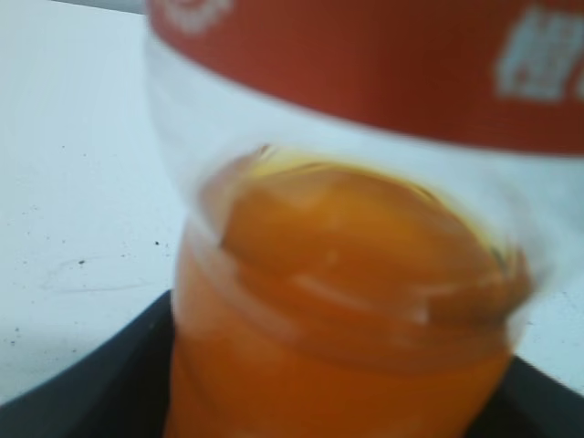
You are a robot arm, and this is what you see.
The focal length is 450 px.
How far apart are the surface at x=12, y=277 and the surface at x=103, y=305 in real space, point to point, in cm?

Roughly 3.6 cm.

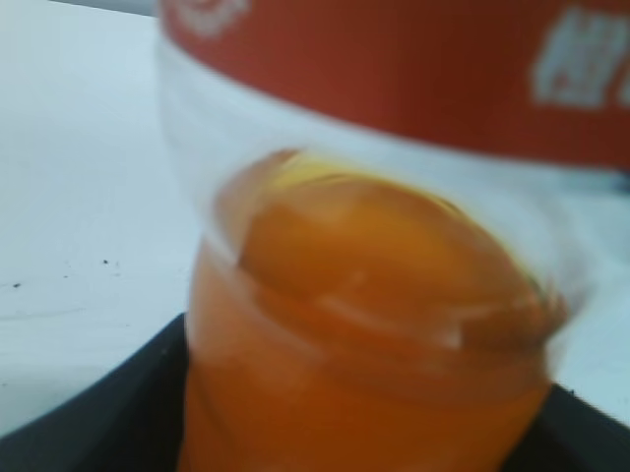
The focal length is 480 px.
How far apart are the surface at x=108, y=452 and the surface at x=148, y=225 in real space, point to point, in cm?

Roughly 14.6 cm.

